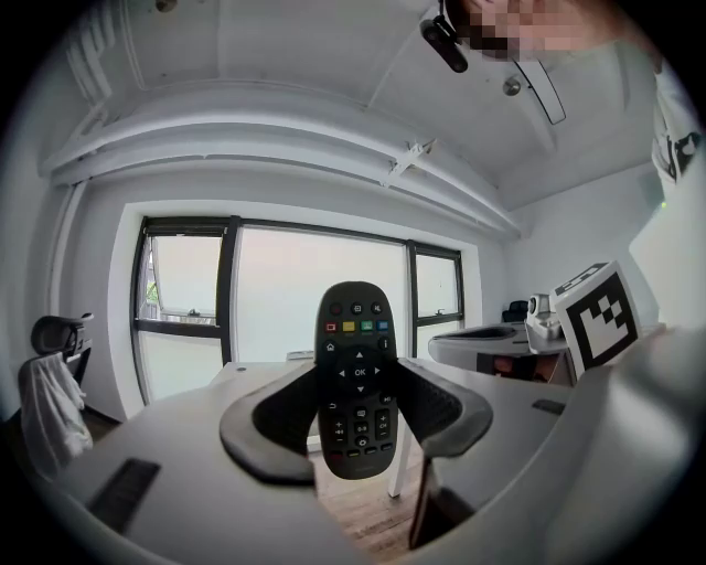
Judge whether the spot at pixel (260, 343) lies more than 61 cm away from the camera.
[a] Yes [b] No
a
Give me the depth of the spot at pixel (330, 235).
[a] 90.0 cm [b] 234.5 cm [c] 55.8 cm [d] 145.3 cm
d
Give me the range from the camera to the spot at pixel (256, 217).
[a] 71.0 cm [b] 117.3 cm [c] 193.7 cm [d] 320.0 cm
b
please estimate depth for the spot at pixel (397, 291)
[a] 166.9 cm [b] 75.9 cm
a
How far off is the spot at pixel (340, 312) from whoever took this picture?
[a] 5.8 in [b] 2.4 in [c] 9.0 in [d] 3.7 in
d
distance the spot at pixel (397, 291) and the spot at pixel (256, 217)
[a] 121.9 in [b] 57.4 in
b
